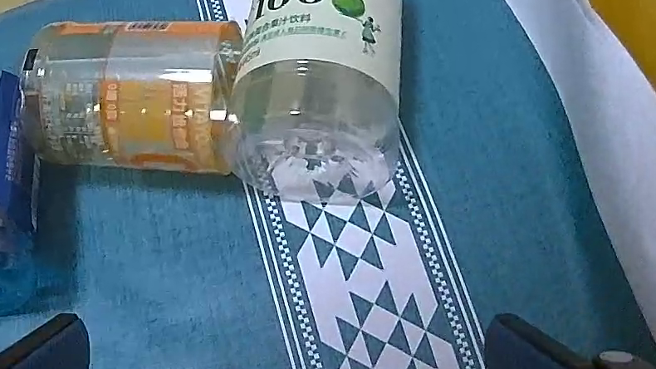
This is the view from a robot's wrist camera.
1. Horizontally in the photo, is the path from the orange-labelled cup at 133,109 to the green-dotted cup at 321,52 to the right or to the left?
right
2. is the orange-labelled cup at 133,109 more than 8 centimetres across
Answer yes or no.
no
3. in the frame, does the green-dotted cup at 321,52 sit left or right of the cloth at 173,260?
right
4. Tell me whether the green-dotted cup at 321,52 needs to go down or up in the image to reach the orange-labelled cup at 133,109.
down
